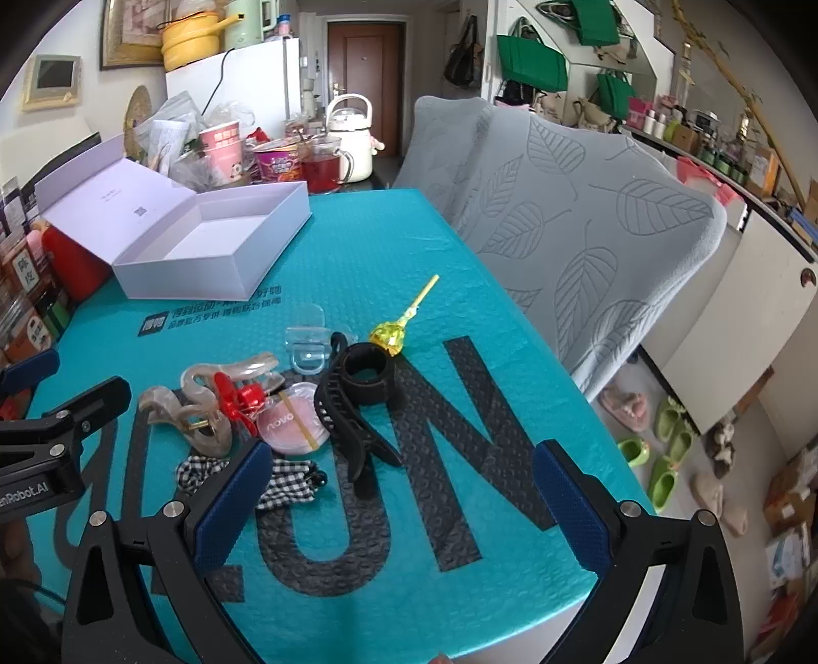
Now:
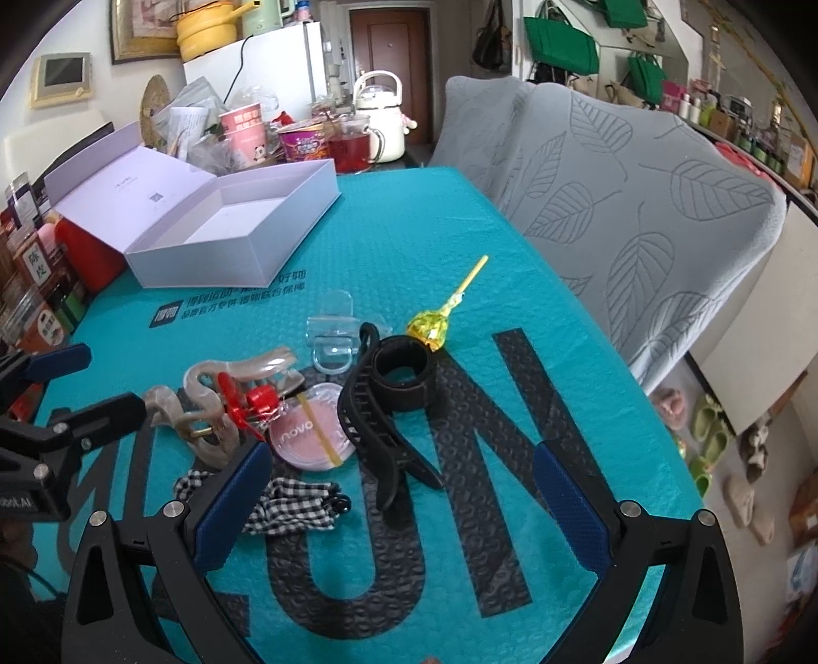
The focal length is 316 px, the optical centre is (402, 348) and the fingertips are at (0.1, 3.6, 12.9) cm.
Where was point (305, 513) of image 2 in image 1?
[290, 485]
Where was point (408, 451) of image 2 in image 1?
[372, 434]
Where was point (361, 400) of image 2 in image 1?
[333, 394]
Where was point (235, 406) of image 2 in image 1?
[229, 401]
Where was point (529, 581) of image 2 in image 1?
[479, 541]
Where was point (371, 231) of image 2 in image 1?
[339, 250]
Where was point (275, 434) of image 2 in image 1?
[262, 424]
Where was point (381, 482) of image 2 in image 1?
[350, 462]
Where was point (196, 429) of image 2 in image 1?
[193, 422]
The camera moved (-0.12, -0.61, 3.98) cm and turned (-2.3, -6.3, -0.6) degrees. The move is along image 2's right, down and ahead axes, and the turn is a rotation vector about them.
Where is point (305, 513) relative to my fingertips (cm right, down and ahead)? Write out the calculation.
Same point in image 1: (290, 485)
Lens distortion: significant, but it mostly cancels in the depth
Corrected for the turn = (290, 485) rotated by (2.3, 6.3, 0.6) degrees = (328, 465)
Parallax in y = 465 − 513 = -48 px
Pixels from centre = 465 − 348 = 117 px
Depth = (focal length × move down − pixels from centre × move ahead) / parallax = (316 × (-0.61) − 117 × 3.98) / (-48) = (-192.76 − 465.66) / (-48) = -658.42 / (-48) = 13.7 cm
Right of the camera ≈ -4.8 cm
Down from the camera ≈ 8.2 cm
From the fingertips = (right, down, depth) − fingertips = (-4.8, 8.2, 13.7) − (0.1, 3.6, 12.9) = (-4.9, 4.6, 0.8) cm
Between the fingers? no
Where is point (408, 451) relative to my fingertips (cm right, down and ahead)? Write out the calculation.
Same point in image 1: (372, 434)
Lens distortion: small
Corrected for the turn = (372, 434) rotated by (2.3, 6.3, 0.6) degrees = (406, 420)
Parallax in y = 420 − 451 = -31 px
Pixels from centre = 420 − 348 = 72 px
Depth = (focal length × move down − pixels from centre × move ahead) / parallax = (316 × (-0.61) − 72 × 3.98) / (-31) = (-192.76 − 286.56) / (-31) = -479.32 / (-31) = 15.5 cm
Right of the camera ≈ 0.3 cm
Down from the camera ≈ 5.3 cm
From the fingertips = (right, down, depth) − fingertips = (0.3, 5.3, 15.5) − (0.1, 3.6, 12.9) = (0.2, 1.7, 2.6) cm
Between the fingers? no
